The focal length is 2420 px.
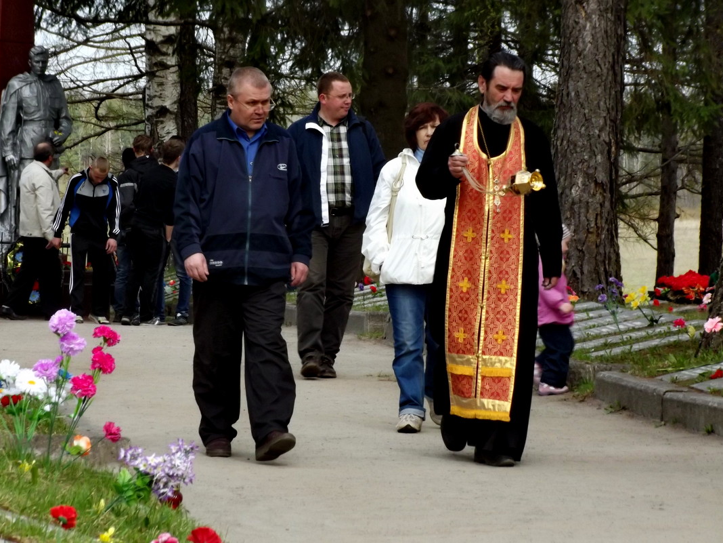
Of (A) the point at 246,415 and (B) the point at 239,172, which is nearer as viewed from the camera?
(B) the point at 239,172

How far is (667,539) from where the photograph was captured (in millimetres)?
8774

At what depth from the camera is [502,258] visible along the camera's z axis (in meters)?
12.1

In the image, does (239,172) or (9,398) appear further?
(239,172)

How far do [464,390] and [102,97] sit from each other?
135 ft

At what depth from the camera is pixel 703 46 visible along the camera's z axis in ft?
121

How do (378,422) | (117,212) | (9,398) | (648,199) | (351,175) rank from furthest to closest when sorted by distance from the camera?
(648,199), (117,212), (351,175), (378,422), (9,398)

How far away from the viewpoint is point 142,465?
296 inches

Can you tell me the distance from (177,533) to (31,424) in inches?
60.4

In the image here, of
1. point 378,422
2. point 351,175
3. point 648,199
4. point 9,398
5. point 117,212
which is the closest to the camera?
point 9,398

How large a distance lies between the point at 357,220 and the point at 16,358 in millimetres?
2940

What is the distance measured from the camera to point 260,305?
11824 mm

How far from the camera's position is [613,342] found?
1851 centimetres

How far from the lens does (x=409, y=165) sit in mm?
14219

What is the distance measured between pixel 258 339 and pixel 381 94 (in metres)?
20.0

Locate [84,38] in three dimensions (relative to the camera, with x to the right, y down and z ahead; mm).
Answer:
(-5372, -4513, 46958)

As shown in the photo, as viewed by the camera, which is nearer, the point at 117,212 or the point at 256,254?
the point at 256,254

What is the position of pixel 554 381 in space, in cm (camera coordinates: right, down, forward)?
(134, 77, 1692)

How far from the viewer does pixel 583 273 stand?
2335cm

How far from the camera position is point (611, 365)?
16.9 meters

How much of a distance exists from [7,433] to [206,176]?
109 inches

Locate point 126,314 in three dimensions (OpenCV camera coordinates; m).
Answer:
(-2.68, 0.49, 27.58)

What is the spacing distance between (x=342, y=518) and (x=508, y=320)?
2.92 metres
